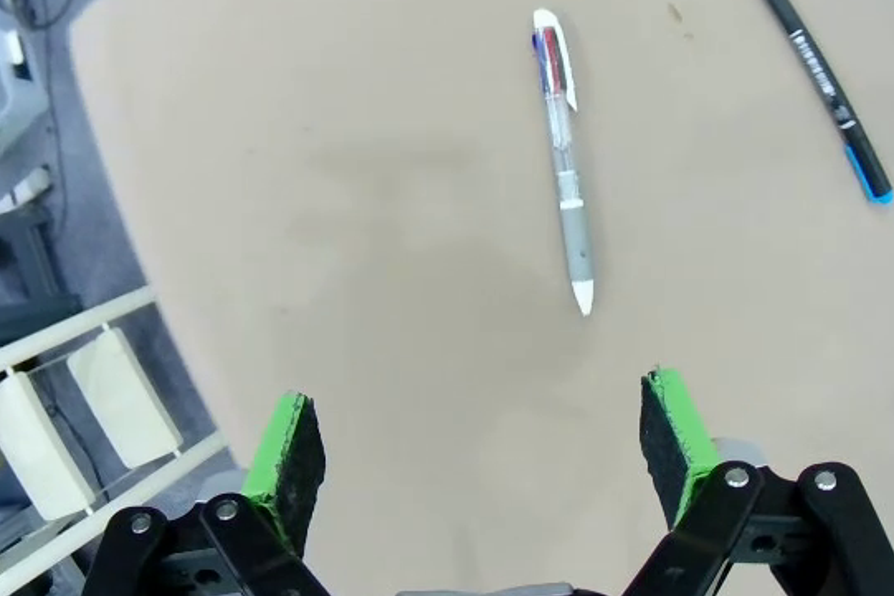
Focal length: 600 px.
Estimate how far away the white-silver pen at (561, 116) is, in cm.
28.0
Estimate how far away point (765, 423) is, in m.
0.275
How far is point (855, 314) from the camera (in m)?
0.261
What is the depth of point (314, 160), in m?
0.295
